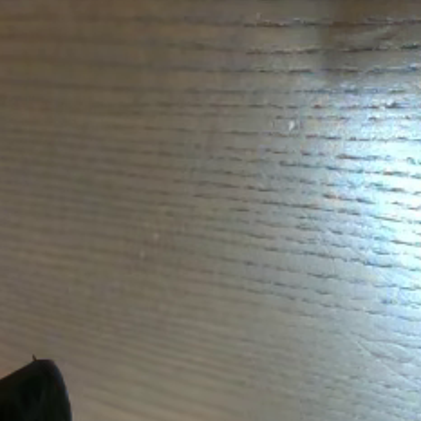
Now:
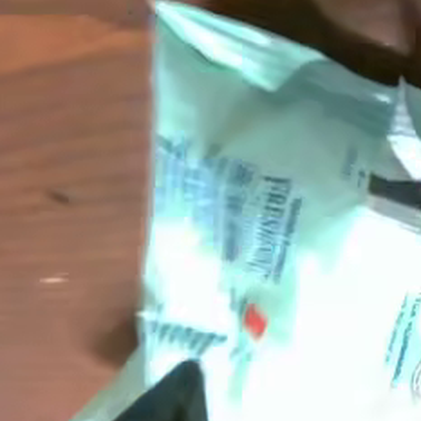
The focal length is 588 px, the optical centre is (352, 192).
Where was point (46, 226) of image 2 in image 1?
out of view
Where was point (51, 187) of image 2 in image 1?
out of view
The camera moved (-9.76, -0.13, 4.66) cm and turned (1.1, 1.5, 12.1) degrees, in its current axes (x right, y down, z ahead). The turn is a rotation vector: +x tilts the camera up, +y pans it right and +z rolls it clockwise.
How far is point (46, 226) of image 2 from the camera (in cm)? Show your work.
In image 1: out of view, so can't triangulate
Depth ~ 13.6 cm
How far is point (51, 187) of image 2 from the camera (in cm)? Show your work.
In image 1: out of view, so can't triangulate
Depth ~ 12.9 cm
